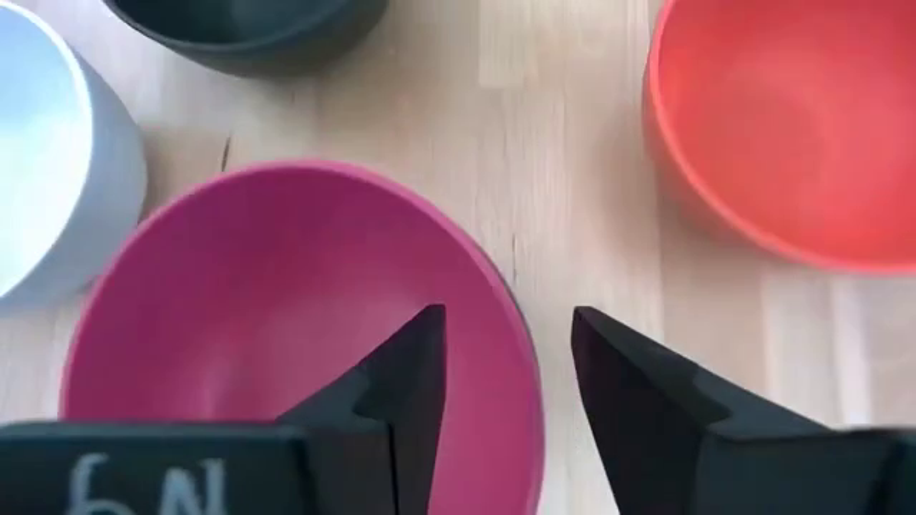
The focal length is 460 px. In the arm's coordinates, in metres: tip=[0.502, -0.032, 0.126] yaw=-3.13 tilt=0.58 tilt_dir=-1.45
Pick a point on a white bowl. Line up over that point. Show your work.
White bowl: at (72, 143)
Spot straight below the gripper: (495, 344)
Error right in the picture ≈ -0.236 m
Error up in the picture ≈ 0.109 m
Picture right, in the arm's axes = (cos(yaw), sin(yaw)) = (cos(-3.13), sin(-3.13)) = (-1.000, -0.012)
Picture up, in the arm's axes = (-sin(yaw), cos(yaw)) = (0.012, -1.000)
Move = error right * picture right + error up * picture up = -0.236 * (-1.000, -0.012) + 0.109 * (0.012, -1.000) = (0.237, -0.106) m
Target = tip + move = (0.502, -0.032) + (0.237, -0.106) = (0.739, -0.138) m
Length of the move = sqrt(0.237^2 + (-0.106)^2) = 0.260 m
Already lined up (within 0.02 m)? 0.260 >= 0.02, so no
